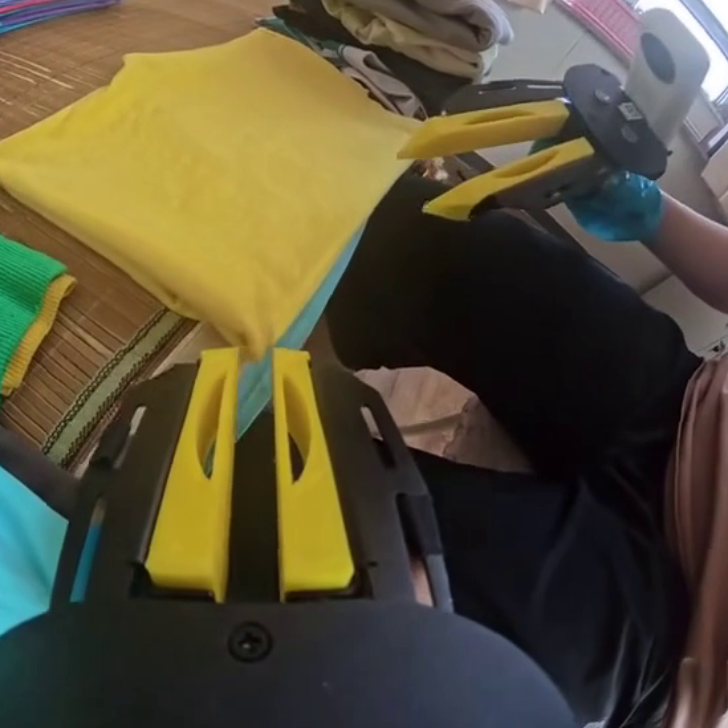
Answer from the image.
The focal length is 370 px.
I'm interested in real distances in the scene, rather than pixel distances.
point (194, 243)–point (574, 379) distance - 310 millimeters
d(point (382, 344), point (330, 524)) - 360 millimeters
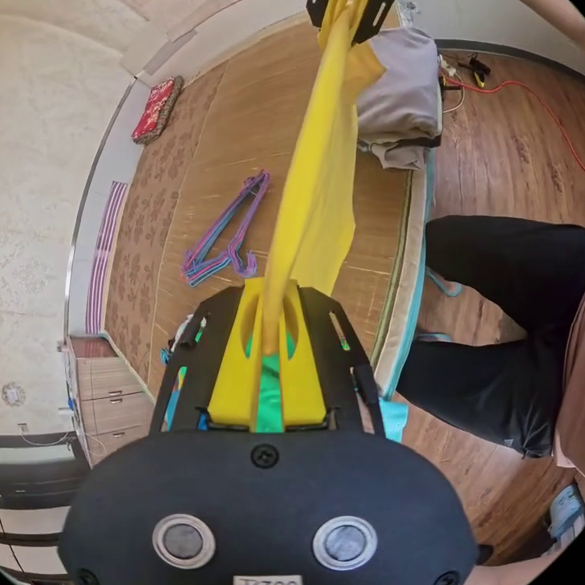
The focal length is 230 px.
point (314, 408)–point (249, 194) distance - 709 millimeters
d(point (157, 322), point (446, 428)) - 1378 millimeters
